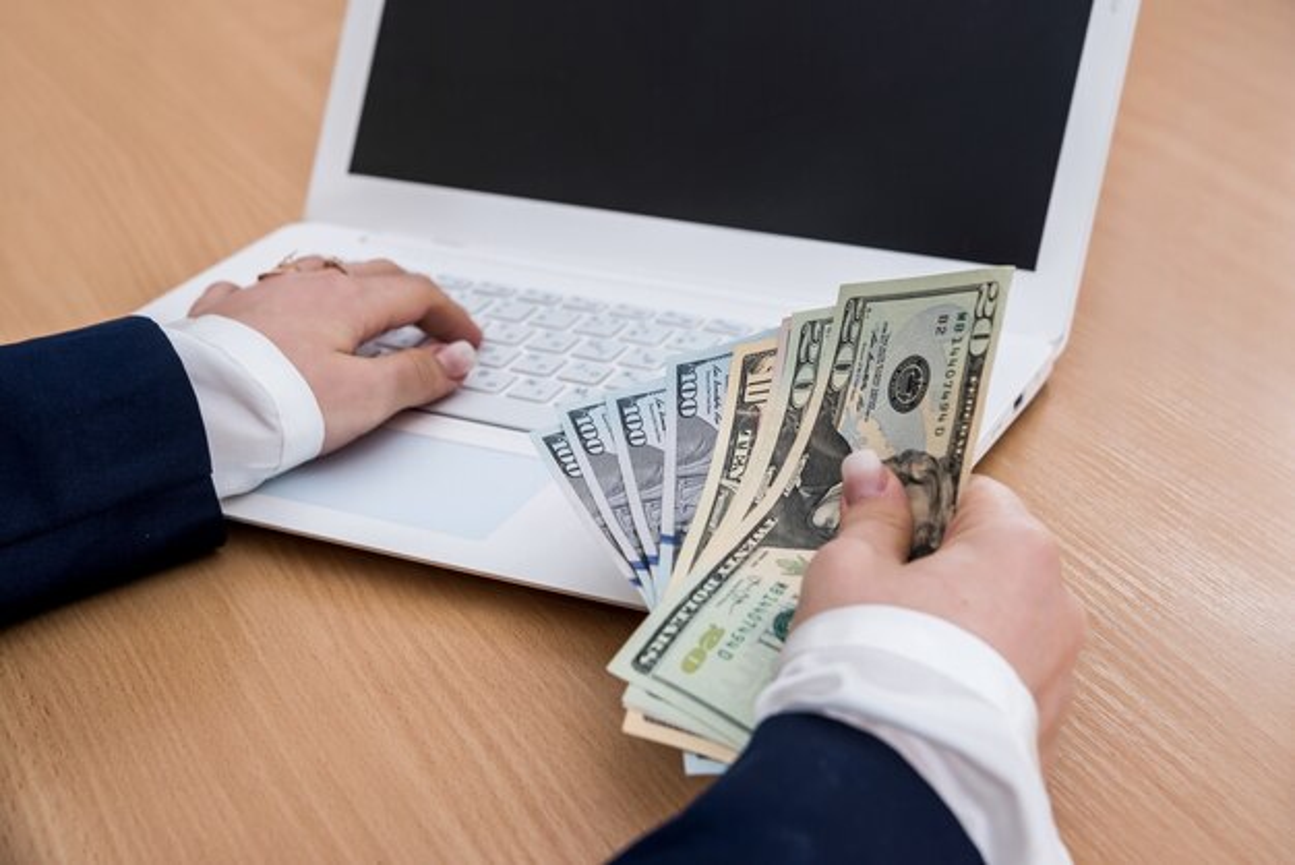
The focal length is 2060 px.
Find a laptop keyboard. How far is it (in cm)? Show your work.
Position in the image: (557, 348)
Edge pixels: (358, 352), (747, 332)
Apparent size = √((747 − 358)² + (352 − 332)²) = 390 px
Physical size ≈ 14.8 cm
Depth = focal length × physical size ÷ apparent size = 2060 × 14.8 ÷ 390 = 78.2 cm
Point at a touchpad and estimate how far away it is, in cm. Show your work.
Position in the image: (416, 483)
Edge pixels: (263, 485), (543, 487)
Apparent size = √((543 − 263)² + (487 − 485)²) = 280 px
Physical size ≈ 9.5 cm
Depth = focal length × physical size ÷ apparent size = 2060 × 9.5 ÷ 280 = 69.9 cm
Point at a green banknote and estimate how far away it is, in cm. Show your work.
Position in the image: (851, 406)
Edge pixels: (669, 700), (991, 270)
Apparent size = √((991 − 669)² + (700 − 270)²) = 537 px
Physical size ≈ 16.1 cm
Depth = focal length × physical size ÷ apparent size = 2060 × 16.1 ÷ 537 = 61.8 cm
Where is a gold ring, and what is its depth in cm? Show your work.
Position in the image: (296, 265)
Edge pixels: (257, 276), (344, 263)
Apparent size = √((344 − 257)² + (276 − 263)²) = 88 px
Physical size ≈ 3.4 cm
Depth = focal length × physical size ÷ apparent size = 2060 × 3.4 ÷ 88 = 79.6 cm
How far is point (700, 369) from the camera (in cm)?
66.2
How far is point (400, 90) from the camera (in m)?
0.886
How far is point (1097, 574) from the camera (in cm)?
66.5
